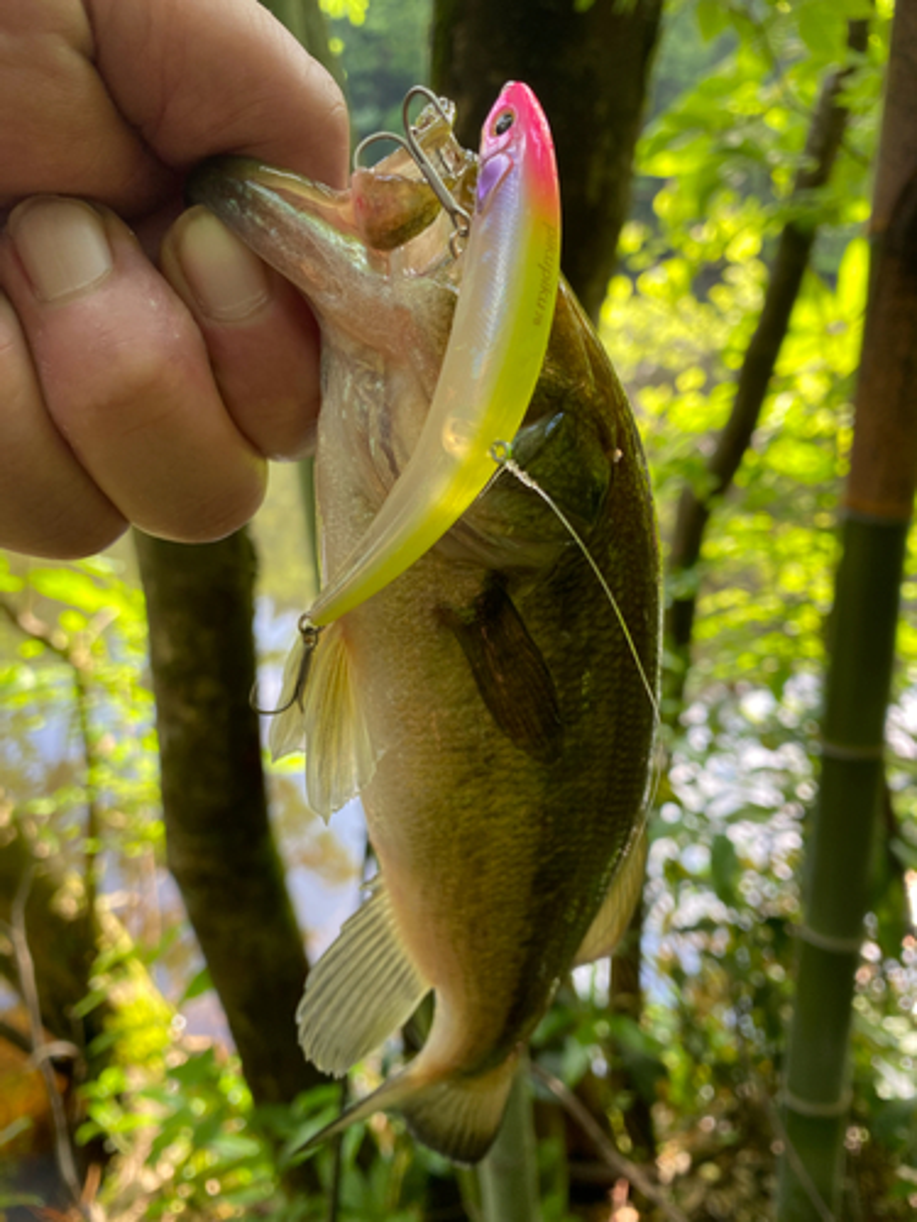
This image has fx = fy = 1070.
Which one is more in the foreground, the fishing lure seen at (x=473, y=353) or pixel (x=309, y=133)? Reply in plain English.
Looking at the fishing lure seen at (x=473, y=353) and pixel (x=309, y=133), the camera sits closer to the fishing lure seen at (x=473, y=353).

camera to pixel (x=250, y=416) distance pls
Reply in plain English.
The z-distance from the camera to pixel (x=250, y=416) is 24.1cm.

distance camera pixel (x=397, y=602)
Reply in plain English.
From the viewpoint of this photo, pixel (x=397, y=602) is 24.2cm away.

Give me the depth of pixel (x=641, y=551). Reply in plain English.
Measured from the camera, pixel (x=641, y=551) is 24.6cm away.

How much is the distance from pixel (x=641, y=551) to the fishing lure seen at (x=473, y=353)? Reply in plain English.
The direct distance between pixel (x=641, y=551) and the fishing lure seen at (x=473, y=353) works out to 9.0cm.

